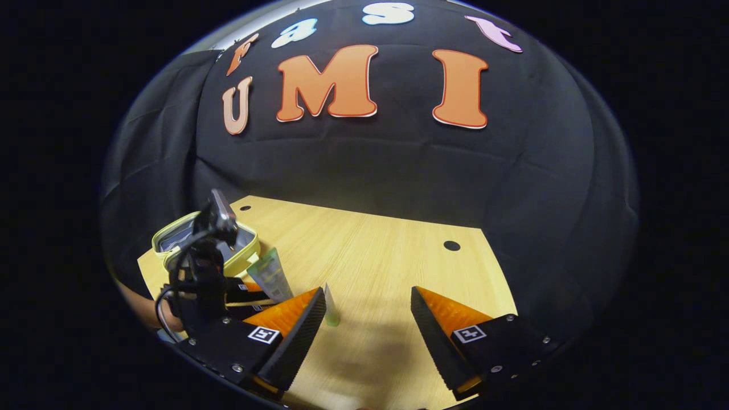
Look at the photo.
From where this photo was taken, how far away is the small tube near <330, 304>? 290 mm
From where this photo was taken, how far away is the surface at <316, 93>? 437 mm
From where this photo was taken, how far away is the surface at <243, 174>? 725 mm
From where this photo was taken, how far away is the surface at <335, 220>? 633 mm
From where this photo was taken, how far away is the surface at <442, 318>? 90 mm
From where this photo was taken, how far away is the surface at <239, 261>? 333 mm
